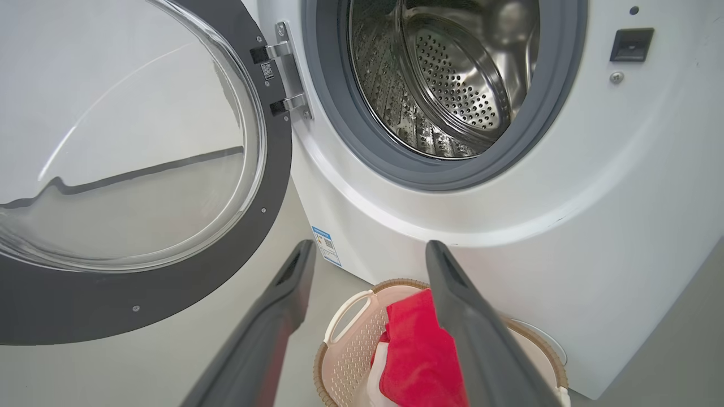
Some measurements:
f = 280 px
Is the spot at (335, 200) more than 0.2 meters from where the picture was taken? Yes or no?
Yes.

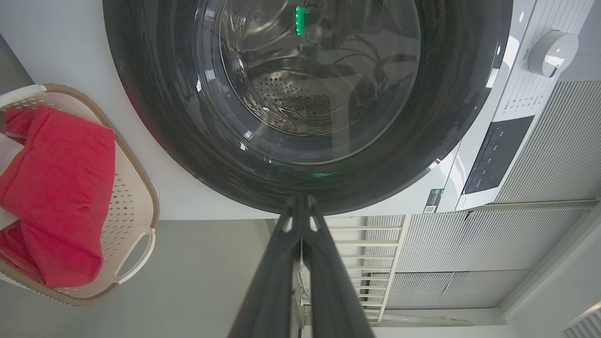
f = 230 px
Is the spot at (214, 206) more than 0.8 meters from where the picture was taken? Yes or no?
No.

